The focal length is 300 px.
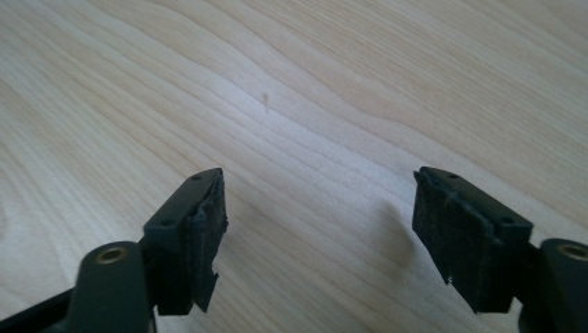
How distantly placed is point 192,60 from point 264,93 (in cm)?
3.9

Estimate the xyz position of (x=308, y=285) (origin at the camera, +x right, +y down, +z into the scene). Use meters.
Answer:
(0.005, 0.042, 0.107)

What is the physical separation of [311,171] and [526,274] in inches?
2.98

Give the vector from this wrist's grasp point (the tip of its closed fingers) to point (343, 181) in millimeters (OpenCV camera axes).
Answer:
(11, -1, 9)

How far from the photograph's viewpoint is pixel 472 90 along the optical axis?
5.49 inches

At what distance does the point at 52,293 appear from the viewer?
0.103 m

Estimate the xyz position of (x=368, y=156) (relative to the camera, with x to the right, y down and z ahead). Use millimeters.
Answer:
(31, -4, 126)

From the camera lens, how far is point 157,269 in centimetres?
6.4

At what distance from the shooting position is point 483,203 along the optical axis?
7.0 cm

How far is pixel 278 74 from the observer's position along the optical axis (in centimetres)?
13.9

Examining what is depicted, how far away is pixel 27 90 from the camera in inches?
5.19

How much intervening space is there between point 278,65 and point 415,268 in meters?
0.104

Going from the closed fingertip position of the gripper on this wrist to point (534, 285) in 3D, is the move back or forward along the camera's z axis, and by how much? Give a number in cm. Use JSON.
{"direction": "back", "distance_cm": 5.1}

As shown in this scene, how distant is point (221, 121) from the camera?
0.424 ft

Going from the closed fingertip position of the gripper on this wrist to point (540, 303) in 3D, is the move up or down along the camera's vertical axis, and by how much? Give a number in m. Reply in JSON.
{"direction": "down", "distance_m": 0.020}

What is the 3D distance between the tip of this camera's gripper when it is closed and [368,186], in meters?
0.023

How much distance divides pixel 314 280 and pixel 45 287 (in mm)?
93

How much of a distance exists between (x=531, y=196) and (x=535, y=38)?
0.286 ft

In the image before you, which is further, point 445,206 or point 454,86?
point 454,86

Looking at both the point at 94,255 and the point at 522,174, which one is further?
the point at 522,174

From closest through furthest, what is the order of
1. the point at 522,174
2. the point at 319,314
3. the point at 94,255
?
the point at 94,255 < the point at 319,314 < the point at 522,174

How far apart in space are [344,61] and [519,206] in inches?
3.79

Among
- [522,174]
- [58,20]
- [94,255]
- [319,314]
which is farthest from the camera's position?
[58,20]

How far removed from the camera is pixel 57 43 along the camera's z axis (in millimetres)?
142

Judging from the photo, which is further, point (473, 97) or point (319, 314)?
point (473, 97)

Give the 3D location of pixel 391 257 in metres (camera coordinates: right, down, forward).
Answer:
(0.036, 0.034, 0.112)

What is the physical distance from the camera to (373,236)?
114mm
